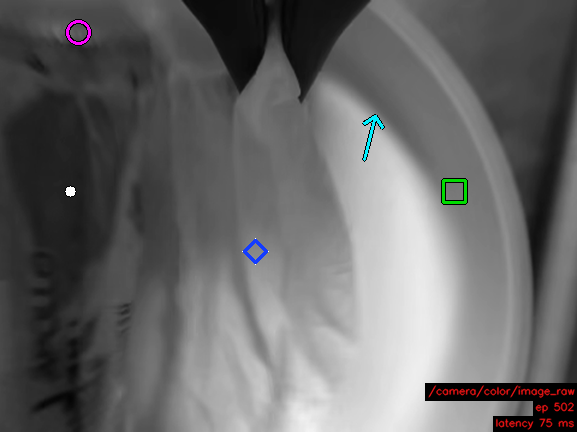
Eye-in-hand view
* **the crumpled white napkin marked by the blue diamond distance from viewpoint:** 11.1 cm
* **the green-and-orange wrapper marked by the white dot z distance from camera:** 9.9 cm
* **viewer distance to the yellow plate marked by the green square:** 11.0 cm
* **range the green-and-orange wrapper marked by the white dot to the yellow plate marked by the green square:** 10.3 cm
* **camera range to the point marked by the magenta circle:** 9.7 cm
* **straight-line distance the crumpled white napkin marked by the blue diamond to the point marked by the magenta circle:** 7.3 cm
